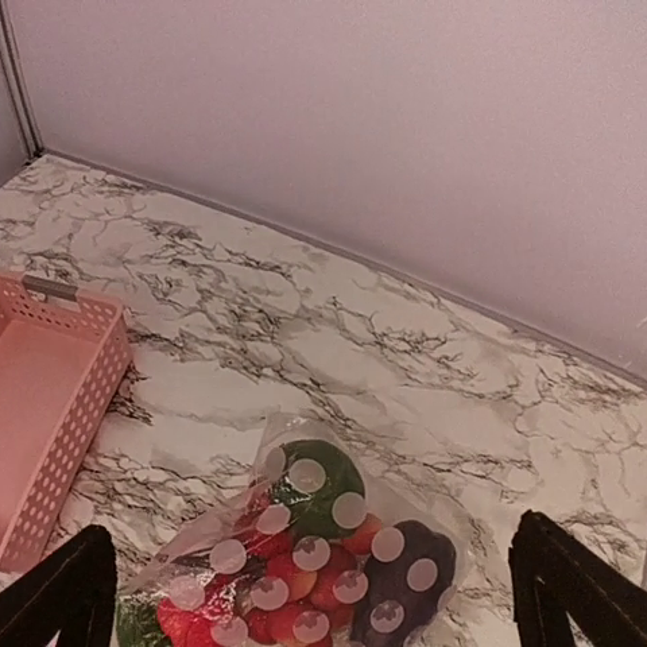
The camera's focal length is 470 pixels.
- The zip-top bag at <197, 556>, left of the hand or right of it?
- Left
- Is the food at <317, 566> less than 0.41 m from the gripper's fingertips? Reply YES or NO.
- YES
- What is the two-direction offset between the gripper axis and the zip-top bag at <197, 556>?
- 0.078 m left, 0.196 m down
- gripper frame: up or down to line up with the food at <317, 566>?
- Down
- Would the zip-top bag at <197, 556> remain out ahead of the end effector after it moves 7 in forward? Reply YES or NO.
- NO
